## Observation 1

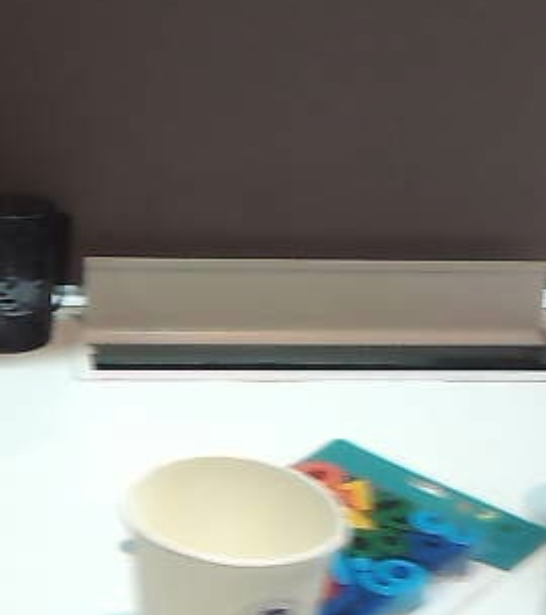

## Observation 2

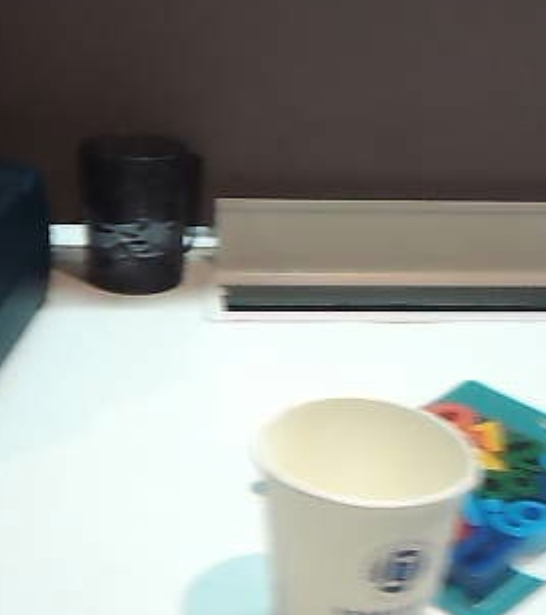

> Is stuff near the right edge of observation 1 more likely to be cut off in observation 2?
Yes.
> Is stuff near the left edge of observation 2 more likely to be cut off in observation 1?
Yes.
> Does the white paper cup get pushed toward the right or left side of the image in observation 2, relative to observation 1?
Right.
